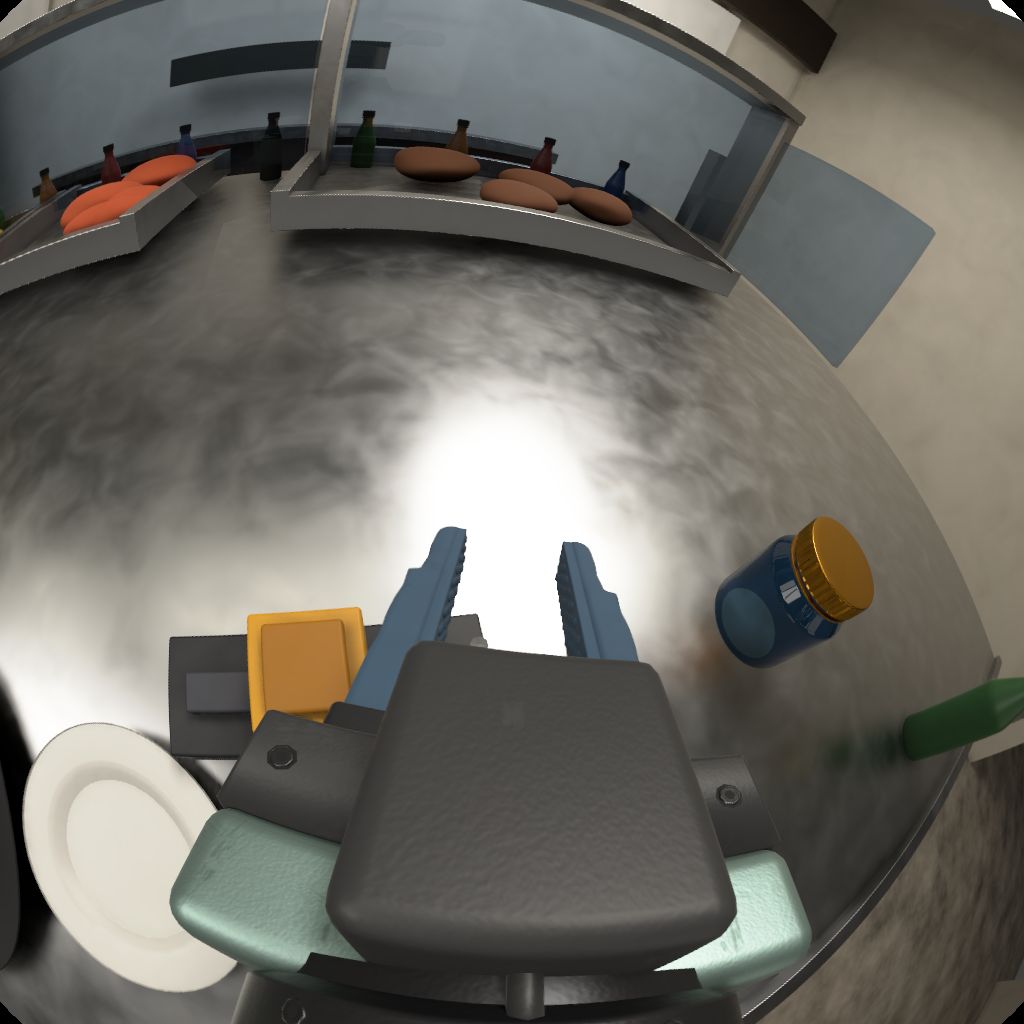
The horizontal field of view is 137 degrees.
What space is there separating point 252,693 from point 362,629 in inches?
2.17

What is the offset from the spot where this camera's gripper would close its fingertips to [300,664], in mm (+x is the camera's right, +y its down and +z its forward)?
(-83, 43, -22)

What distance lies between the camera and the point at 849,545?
248 millimetres

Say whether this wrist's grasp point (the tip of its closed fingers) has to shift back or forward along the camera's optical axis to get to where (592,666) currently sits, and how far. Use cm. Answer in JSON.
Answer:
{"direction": "back", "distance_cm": 12.1}

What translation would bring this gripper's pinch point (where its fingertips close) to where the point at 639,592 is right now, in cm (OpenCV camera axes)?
(9.7, 4.5, 14.6)

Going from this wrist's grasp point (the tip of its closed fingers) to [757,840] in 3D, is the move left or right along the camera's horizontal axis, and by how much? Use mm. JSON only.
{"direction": "right", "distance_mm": 35}

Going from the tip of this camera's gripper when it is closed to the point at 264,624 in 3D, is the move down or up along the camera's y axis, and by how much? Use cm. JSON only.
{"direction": "down", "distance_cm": 3.0}

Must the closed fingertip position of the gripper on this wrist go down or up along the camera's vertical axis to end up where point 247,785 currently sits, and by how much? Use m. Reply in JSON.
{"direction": "down", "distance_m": 0.021}

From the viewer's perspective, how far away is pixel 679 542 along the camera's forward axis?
1.160 ft

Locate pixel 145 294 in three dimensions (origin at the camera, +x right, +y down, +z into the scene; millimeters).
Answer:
(-491, -291, 369)

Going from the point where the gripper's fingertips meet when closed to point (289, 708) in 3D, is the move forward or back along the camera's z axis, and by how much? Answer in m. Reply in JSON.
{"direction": "back", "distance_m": 0.033}

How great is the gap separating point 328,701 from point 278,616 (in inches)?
1.73

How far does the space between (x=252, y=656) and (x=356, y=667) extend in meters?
0.045

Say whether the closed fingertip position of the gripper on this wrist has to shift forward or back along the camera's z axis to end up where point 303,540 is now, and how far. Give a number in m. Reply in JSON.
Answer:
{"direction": "forward", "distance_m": 0.098}

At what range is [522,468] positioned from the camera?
0.353 m

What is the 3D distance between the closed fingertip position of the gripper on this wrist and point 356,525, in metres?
0.158

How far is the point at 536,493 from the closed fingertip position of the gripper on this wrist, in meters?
0.177

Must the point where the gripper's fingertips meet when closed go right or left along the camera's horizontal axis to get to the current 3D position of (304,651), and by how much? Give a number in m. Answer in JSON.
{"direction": "left", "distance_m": 0.082}

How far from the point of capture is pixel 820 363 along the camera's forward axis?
83.9cm

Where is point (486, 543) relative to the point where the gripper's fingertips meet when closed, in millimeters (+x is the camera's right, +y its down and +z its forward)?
(-18, 6, 135)
